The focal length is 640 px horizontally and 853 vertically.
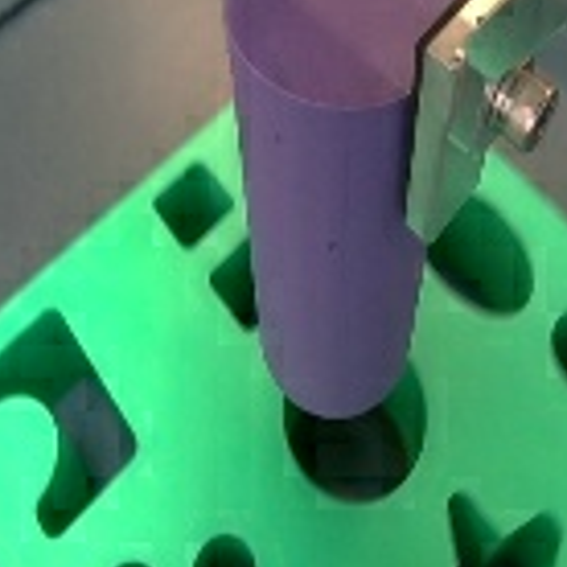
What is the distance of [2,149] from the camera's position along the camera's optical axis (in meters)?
0.35

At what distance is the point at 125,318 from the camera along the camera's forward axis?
0.842 feet

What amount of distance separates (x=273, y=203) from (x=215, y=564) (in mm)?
134

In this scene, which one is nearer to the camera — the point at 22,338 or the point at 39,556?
the point at 39,556

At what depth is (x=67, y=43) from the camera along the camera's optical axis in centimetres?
38.6

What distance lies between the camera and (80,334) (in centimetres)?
25.5

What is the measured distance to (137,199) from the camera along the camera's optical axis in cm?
27.9

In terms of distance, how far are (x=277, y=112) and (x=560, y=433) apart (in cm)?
16.3

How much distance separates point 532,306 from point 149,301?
15.3 cm

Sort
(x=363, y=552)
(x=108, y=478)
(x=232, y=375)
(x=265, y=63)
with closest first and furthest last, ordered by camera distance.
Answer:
1. (x=265, y=63)
2. (x=363, y=552)
3. (x=232, y=375)
4. (x=108, y=478)

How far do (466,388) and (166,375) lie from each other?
113 mm

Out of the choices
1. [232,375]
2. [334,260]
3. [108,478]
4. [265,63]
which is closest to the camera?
[265,63]

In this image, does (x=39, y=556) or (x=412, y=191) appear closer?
(x=412, y=191)

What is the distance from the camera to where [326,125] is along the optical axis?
4.71 inches

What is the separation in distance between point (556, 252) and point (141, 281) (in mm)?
171

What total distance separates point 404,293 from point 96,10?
305mm

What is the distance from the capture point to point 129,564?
0.22m

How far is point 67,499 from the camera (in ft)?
0.81

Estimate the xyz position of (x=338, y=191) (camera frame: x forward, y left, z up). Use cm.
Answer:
(13.0, -1.1, 1.4)

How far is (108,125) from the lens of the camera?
359 millimetres

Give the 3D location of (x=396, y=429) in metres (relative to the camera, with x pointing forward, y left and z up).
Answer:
(0.279, -0.049, -0.047)

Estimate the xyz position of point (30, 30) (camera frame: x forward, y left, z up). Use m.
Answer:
(0.391, 0.155, 0.116)

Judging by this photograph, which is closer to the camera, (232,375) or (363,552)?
(363,552)
